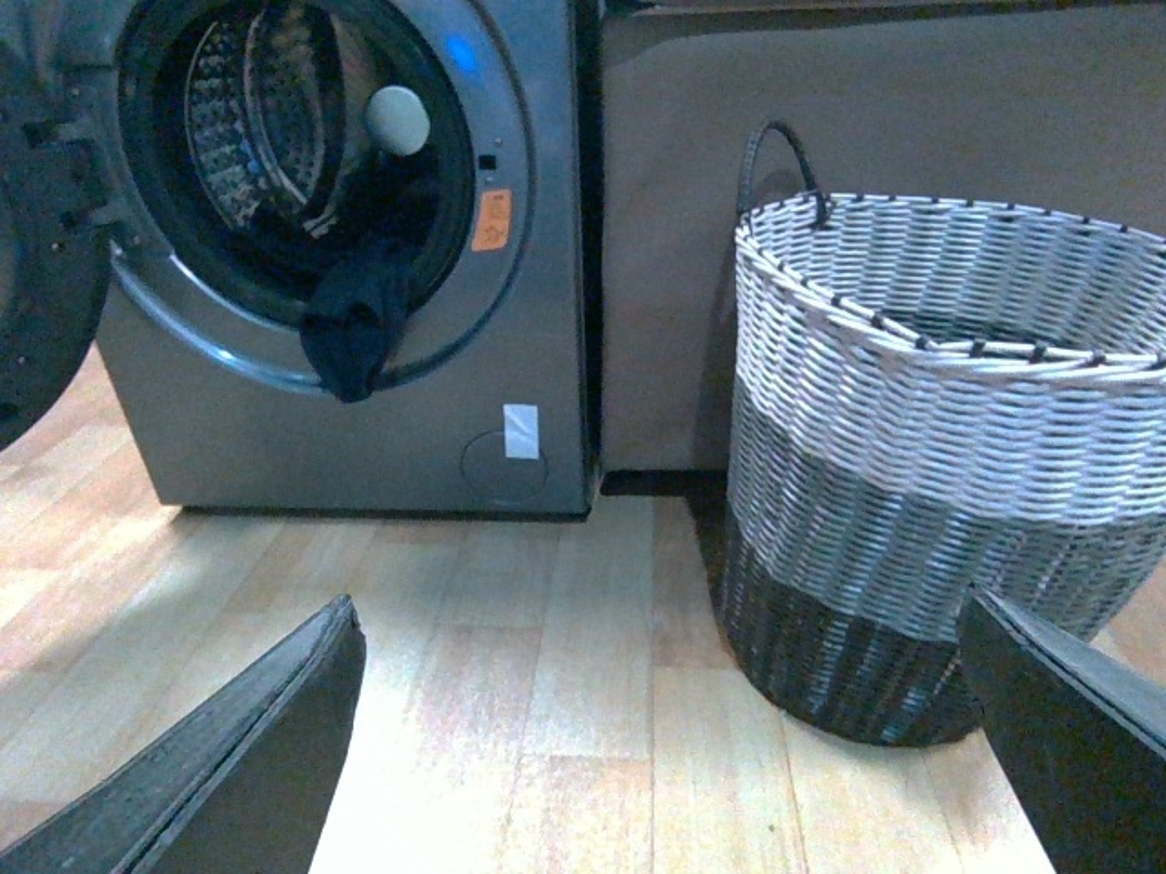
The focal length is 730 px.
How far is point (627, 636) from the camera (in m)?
0.838
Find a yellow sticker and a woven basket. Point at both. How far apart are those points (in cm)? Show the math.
Yellow sticker: pixel (496, 213), depth ~ 77.3 cm
Woven basket: pixel (950, 405), depth ~ 48.9 cm
Offset in the image plane ~ 40.6 cm
Depth offset = 77.3 - 48.9 = 28.4 cm
Total distance = sqrt(offset in the image plane**2 + depth offset**2) = sqrt(40.6**2 + 28.4**2) = 49.5 cm
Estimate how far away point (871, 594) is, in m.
0.599
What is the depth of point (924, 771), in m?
0.675
